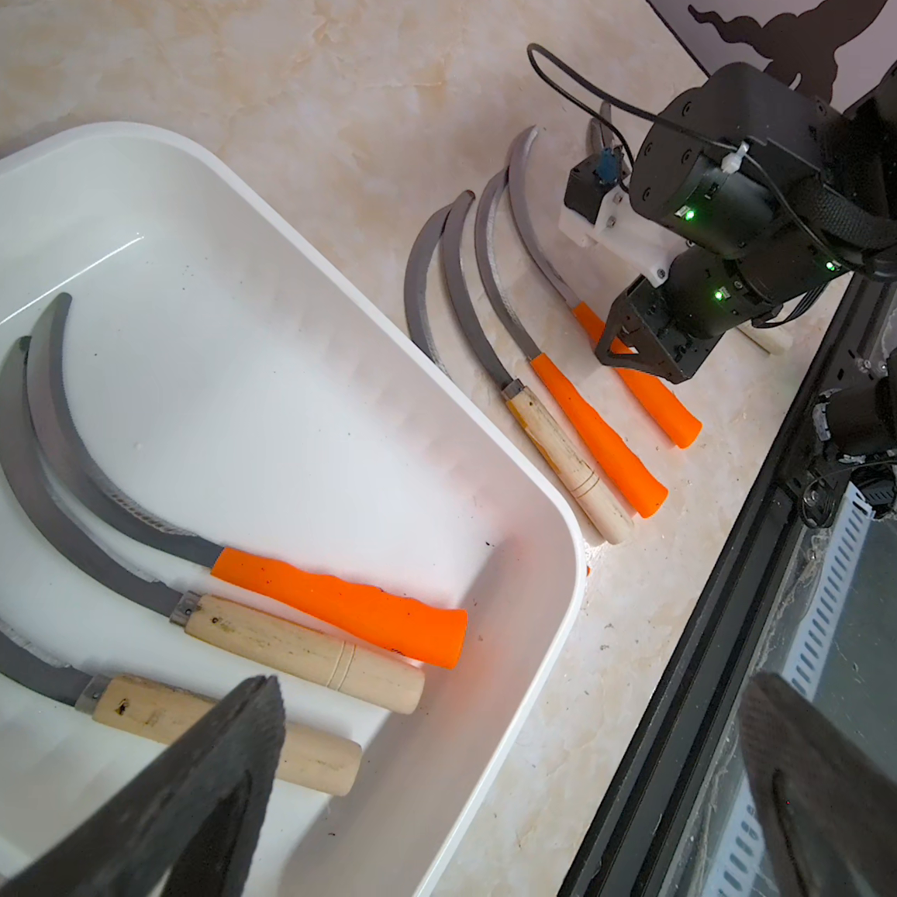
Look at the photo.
Question: How far ahead of the fingertips is the orange handle at pixel (399,623), measured along the gripper's pointing direction? Give it in centimeters.
Answer: 15.5 centimetres

Question: Forward distance along the gripper's axis, fingertips to the white tray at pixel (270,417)? Give it in centimeters.
Answer: 22.1 centimetres

Question: How far must I translate sideways so my jaws align with the orange handle at pixel (399,623)? Give it in centimeters.
Answer: Left 6.1 centimetres

Question: How far do the fingertips need to slide left or right to match up with the white tray? Give it in centimeters.
Answer: Left 14.4 centimetres

